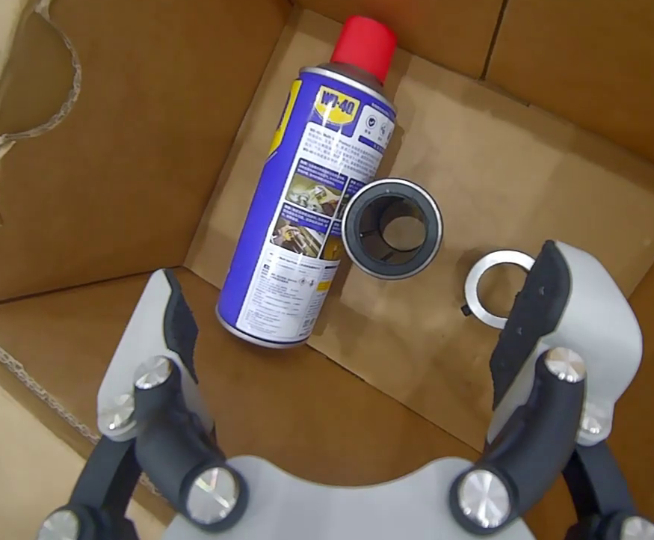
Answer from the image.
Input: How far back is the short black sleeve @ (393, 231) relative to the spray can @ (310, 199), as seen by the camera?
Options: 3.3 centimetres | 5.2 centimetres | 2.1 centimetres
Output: 5.2 centimetres
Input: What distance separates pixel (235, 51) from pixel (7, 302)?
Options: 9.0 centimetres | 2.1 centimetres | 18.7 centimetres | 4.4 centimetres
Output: 18.7 centimetres
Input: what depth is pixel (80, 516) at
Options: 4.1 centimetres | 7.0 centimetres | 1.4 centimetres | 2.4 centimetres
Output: 7.0 centimetres
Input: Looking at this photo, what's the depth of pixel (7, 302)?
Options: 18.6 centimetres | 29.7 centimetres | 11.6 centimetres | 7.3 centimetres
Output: 18.6 centimetres
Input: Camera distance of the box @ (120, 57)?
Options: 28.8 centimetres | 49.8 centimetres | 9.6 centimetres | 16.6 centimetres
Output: 16.6 centimetres
